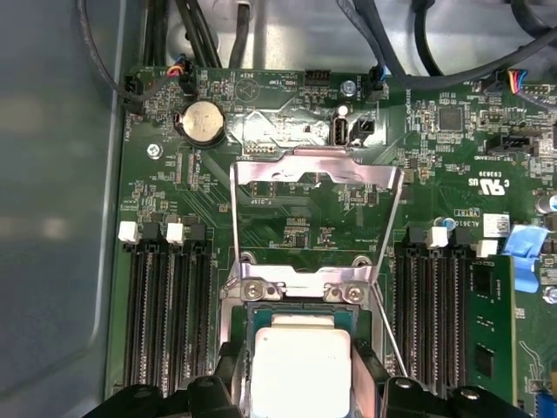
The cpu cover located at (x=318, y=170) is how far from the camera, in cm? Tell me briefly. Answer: The distance between the lens and the cpu cover located at (x=318, y=170) is 16.3 centimeters.
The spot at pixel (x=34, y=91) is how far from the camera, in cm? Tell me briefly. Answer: The distance between the lens and the spot at pixel (x=34, y=91) is 11.0 centimeters.
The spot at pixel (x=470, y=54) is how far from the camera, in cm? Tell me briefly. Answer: The distance between the lens and the spot at pixel (x=470, y=54) is 18.9 centimeters.
